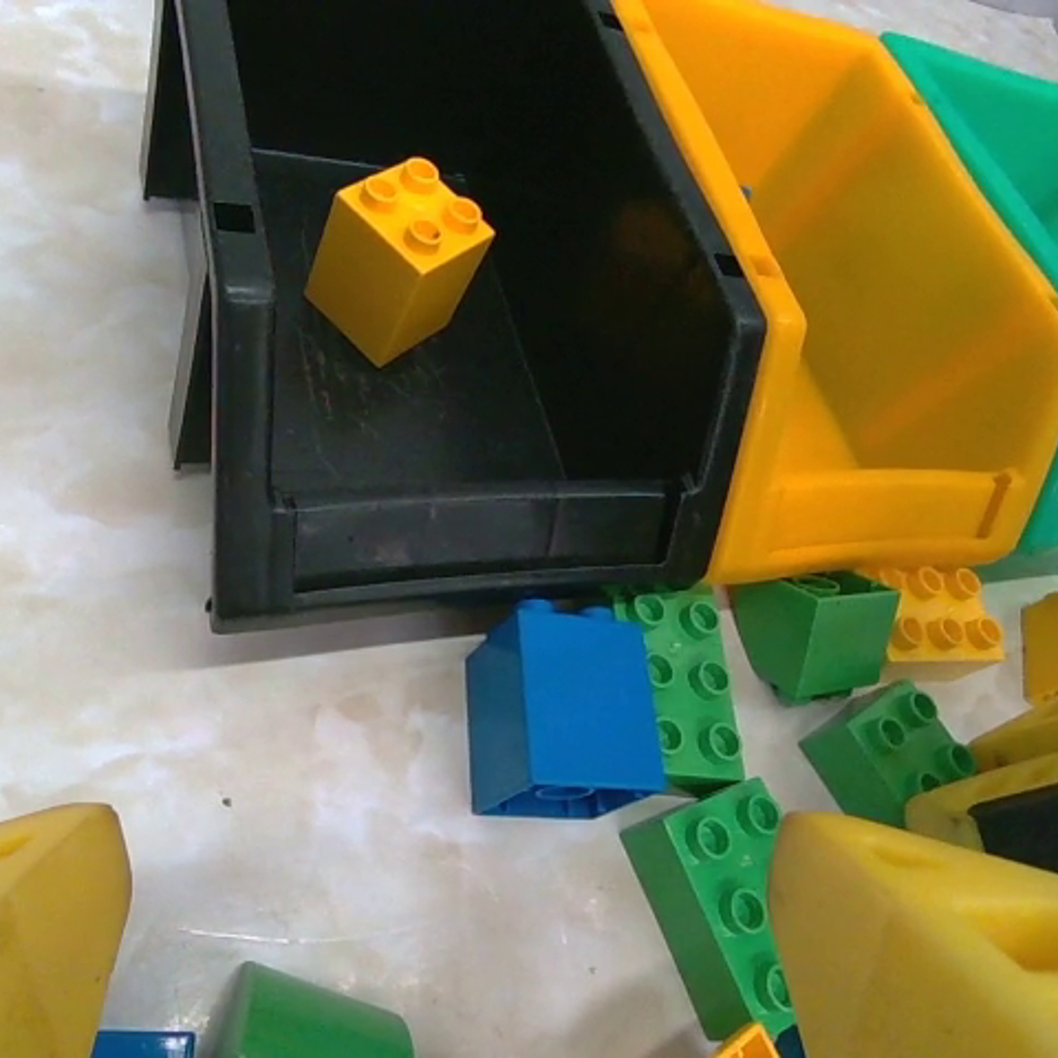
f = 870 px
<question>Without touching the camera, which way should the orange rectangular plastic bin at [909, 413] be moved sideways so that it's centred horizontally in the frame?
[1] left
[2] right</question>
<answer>1</answer>
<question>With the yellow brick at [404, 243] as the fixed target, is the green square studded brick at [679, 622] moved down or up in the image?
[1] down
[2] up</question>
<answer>2</answer>
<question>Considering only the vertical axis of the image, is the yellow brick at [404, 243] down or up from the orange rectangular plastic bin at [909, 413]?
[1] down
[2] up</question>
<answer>2</answer>
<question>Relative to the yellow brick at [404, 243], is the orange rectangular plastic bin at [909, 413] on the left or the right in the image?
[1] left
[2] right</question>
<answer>2</answer>
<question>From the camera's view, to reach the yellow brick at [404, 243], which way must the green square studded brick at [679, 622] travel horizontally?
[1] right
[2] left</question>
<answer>2</answer>
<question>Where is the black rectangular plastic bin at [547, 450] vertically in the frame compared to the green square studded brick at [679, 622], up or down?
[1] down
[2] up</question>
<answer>2</answer>
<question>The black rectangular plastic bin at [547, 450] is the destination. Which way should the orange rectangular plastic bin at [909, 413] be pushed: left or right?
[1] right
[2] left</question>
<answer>2</answer>
